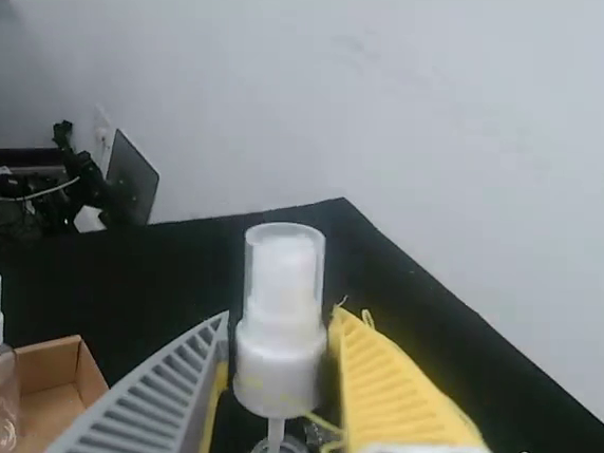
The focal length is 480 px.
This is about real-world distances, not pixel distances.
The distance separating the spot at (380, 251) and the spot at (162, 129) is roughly 25.5 inches.
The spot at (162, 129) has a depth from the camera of 43.3 inches.
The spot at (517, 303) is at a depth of 23.3 inches.
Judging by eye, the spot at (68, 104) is 57.1 inches from the camera.
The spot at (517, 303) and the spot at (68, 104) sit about 54.2 inches from each other.
